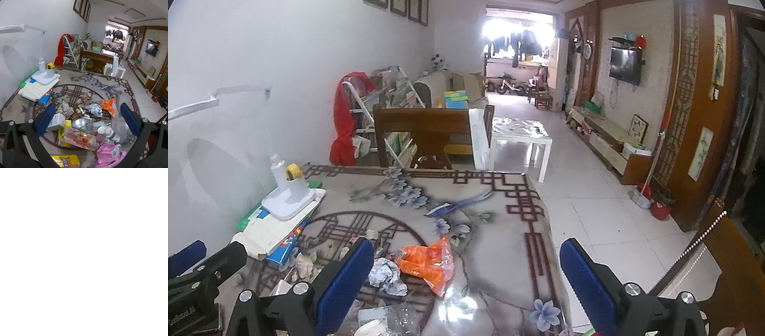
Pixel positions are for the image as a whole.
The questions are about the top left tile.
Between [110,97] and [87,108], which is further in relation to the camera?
[110,97]

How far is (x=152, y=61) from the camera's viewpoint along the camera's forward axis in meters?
2.094

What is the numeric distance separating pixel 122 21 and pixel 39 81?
531.8 cm

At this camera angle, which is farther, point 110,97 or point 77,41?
point 77,41

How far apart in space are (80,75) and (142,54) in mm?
3739

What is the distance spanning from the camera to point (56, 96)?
470 mm

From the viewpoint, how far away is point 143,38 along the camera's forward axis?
2609mm

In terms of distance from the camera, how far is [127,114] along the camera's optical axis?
0.087 metres

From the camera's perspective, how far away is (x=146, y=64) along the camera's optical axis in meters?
2.508

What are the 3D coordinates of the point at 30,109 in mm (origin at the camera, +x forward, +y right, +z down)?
(353, -299, 143)

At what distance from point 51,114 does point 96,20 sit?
3667 millimetres

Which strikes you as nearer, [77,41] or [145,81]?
[77,41]

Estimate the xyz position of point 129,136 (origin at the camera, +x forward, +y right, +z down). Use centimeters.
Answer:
(29.2, 22.9, 27.6)

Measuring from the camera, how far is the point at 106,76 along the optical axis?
747mm

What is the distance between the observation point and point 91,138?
9.73 inches

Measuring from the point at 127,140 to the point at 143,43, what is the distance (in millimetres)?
4199

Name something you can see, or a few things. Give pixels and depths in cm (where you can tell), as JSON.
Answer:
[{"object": "counter", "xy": [17, 103]}, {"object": "orange bag", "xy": [108, 105], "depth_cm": 41.2}]

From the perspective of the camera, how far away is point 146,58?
8.252ft
